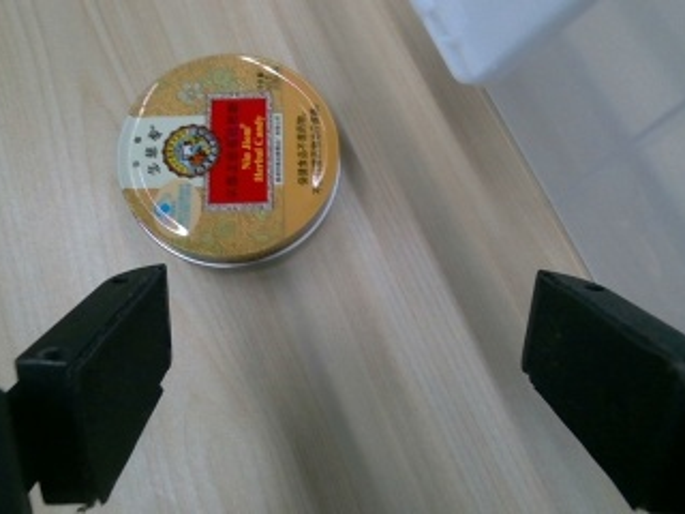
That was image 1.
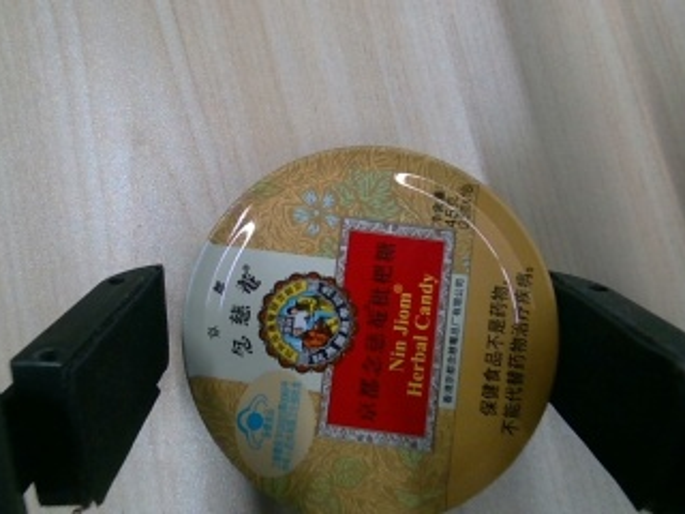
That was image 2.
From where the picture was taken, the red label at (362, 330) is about 89 mm away.
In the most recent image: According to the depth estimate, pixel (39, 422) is 59 mm from the camera.
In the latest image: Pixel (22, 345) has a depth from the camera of 105 mm.
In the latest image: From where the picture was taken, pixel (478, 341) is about 90 mm away.
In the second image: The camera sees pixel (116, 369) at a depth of 70 mm.
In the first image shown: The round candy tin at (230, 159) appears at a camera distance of 144 mm.
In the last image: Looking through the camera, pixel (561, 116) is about 117 mm away.
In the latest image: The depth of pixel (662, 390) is 67 mm.
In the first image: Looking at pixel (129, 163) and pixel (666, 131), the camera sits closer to pixel (129, 163).
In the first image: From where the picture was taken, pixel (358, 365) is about 154 mm away.
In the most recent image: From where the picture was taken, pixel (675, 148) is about 118 mm away.
